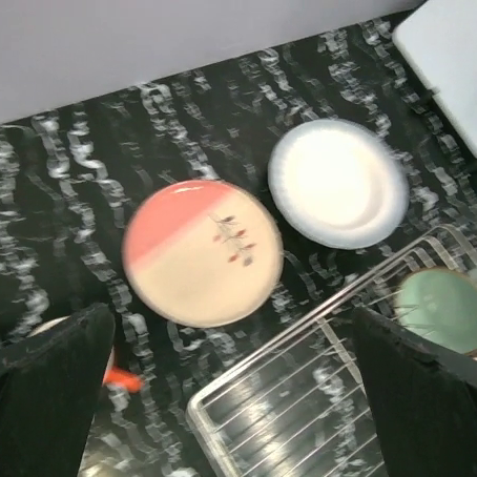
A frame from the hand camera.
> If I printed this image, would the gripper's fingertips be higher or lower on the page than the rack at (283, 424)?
higher
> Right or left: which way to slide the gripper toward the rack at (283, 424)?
right
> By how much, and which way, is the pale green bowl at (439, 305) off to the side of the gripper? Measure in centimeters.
25.2 centimeters right
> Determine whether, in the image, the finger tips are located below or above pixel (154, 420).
above
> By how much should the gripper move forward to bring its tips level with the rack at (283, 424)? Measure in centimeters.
9.1 centimeters
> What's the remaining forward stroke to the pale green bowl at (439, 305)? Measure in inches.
8.0 inches
